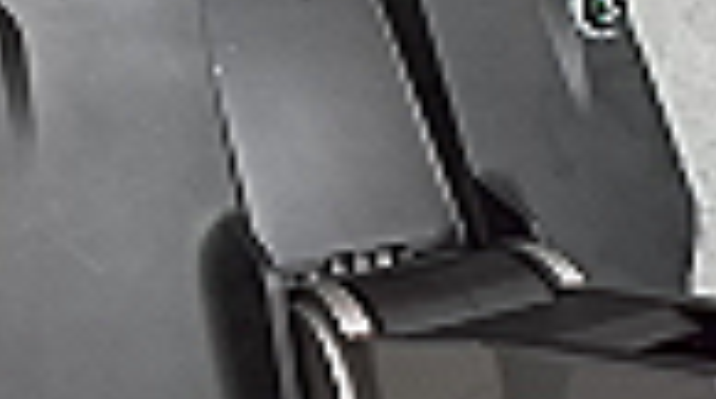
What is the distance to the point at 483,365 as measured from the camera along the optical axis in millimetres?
308

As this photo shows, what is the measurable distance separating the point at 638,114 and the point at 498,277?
295mm

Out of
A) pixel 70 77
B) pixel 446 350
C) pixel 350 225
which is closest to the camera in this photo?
pixel 446 350

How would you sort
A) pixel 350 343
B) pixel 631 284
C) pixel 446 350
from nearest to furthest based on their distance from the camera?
pixel 446 350 < pixel 350 343 < pixel 631 284

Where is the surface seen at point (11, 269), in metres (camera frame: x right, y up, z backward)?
(-0.209, -0.043, -0.382)

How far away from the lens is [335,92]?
0.54 metres

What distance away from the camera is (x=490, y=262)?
0.43 metres

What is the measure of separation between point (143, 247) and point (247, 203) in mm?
91

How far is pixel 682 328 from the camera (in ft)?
1.06

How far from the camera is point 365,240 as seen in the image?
20.18 inches

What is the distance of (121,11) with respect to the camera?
443 millimetres

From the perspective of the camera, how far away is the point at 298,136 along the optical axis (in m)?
0.52

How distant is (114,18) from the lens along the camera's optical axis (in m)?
0.44

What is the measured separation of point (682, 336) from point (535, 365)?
84 millimetres

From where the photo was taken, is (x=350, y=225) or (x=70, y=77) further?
(x=350, y=225)

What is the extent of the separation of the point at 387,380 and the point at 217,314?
0.12m

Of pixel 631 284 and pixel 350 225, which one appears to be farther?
pixel 631 284

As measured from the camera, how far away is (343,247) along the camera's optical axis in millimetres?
503

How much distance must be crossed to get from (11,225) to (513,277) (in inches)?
12.11

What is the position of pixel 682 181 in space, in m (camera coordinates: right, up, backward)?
(0.284, 0.018, -0.640)

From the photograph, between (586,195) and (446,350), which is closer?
(446,350)

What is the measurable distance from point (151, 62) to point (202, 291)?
16.1 cm

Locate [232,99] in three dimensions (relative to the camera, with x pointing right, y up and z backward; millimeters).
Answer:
(-97, 77, -504)
